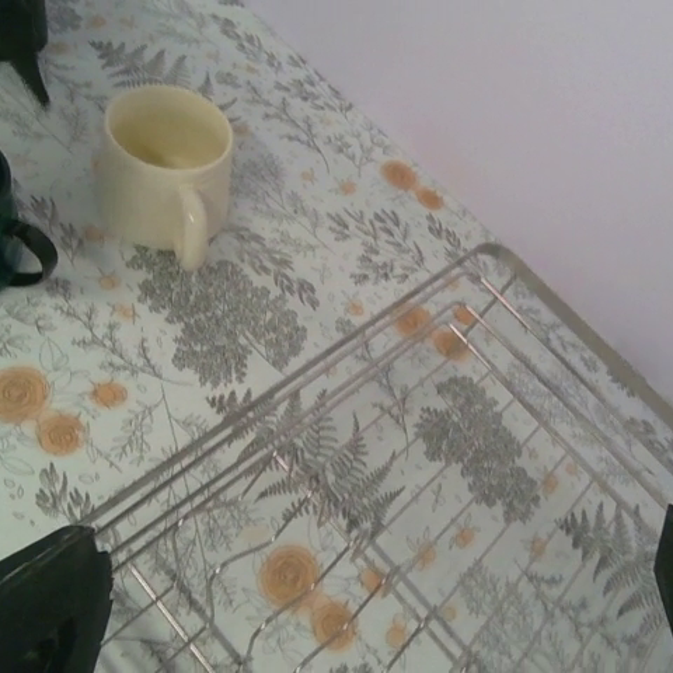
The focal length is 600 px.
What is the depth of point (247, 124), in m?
0.59
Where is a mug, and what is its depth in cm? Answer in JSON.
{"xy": [139, 185], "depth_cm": 42.7}
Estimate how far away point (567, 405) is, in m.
0.54
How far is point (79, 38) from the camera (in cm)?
56.9
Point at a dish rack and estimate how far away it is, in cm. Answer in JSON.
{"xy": [404, 522], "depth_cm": 43.6}
